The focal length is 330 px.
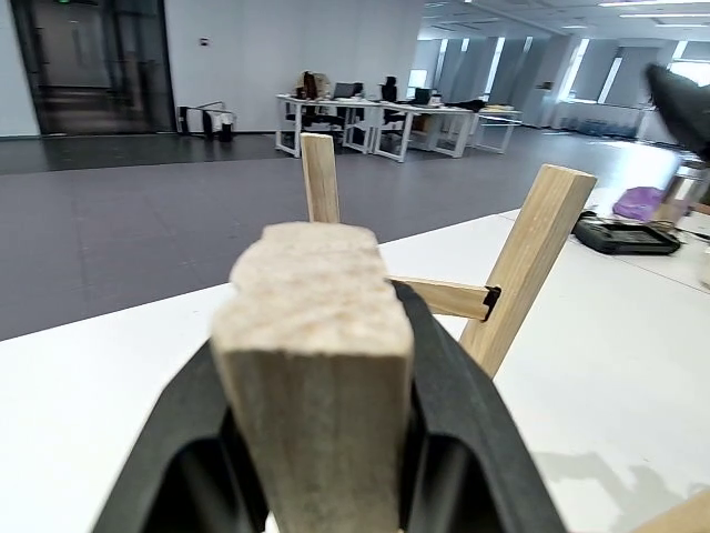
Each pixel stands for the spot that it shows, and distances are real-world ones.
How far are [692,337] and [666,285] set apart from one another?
181mm

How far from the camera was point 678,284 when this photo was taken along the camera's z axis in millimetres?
620

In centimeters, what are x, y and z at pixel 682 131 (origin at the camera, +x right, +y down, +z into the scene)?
(16.4, -7.5, 16.5)

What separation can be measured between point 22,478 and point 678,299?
2.863ft

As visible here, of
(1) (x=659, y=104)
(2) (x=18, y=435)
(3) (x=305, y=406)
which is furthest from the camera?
(2) (x=18, y=435)

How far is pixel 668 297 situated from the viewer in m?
0.577

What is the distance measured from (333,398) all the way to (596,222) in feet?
3.016

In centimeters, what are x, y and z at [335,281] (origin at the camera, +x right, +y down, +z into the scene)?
(-0.4, 0.0, 6.4)

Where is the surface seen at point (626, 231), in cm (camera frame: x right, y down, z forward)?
(60.3, -11.2, 74.7)

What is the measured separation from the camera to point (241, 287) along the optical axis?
0.202ft

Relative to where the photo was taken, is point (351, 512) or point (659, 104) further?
point (659, 104)

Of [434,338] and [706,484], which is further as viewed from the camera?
[706,484]

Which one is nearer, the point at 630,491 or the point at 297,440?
the point at 297,440

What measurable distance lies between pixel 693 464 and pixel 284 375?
1.401 ft

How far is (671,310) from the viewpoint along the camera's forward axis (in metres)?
0.539

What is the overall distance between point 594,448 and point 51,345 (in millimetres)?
550

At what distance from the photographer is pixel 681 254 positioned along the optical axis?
0.761 m

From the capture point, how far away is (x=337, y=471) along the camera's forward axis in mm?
61

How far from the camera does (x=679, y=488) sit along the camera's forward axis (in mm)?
278

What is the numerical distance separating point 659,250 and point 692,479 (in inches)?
24.51

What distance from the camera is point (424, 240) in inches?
28.02

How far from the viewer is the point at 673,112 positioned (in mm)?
164

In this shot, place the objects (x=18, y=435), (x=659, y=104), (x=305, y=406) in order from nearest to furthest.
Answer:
(x=305, y=406), (x=659, y=104), (x=18, y=435)
